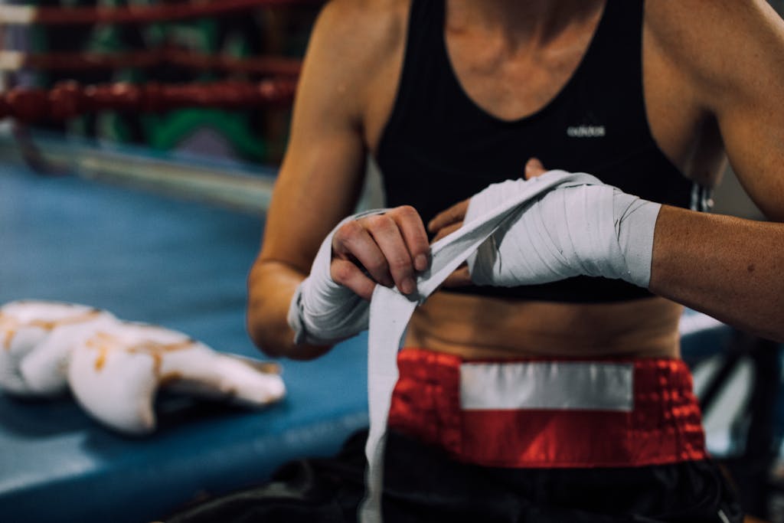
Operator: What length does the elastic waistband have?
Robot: 0.30 m
